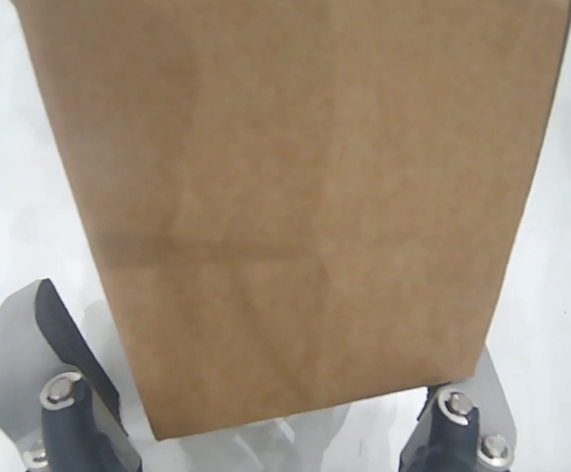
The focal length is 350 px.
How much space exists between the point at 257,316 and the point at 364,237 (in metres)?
0.025

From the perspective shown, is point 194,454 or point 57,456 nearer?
point 57,456

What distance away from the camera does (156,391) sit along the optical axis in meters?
0.066

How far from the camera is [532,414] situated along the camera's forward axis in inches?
6.01

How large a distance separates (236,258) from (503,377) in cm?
15.7

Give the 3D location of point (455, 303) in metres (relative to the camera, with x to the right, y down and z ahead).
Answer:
(0.036, 0.014, 0.073)

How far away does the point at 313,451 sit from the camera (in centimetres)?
12.5

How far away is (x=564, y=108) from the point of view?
0.812 feet

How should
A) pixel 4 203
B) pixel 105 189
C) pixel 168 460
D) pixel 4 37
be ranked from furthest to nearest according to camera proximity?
pixel 4 37 > pixel 4 203 > pixel 168 460 > pixel 105 189

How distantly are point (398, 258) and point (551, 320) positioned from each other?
0.533 ft

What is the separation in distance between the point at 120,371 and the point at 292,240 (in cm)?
9.7

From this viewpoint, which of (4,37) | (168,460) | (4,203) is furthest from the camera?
(4,37)

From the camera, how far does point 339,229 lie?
0.220 feet

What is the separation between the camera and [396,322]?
0.071 m

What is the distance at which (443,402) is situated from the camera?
0.079 m

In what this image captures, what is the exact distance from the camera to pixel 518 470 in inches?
5.53

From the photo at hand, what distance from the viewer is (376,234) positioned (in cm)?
6.7

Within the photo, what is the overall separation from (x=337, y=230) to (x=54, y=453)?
0.236ft

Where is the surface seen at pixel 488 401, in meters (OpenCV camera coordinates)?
(0.051, 0.041, 0.083)

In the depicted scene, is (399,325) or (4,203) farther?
(4,203)

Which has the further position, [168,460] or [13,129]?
[13,129]

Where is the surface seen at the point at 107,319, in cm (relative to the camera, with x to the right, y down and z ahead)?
(-6.8, 3.2, 12.8)

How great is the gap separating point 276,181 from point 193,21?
25 mm
